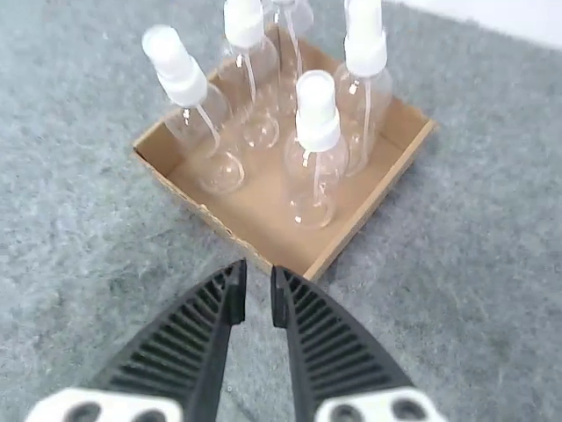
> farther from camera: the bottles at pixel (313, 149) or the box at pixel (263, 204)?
the box
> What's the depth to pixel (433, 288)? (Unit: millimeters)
295 millimeters
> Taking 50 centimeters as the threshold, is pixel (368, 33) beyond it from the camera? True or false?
false
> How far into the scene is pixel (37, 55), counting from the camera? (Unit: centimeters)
40.9 centimeters
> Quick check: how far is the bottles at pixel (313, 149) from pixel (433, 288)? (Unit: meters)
0.147 meters
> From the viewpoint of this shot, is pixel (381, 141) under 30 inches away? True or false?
true
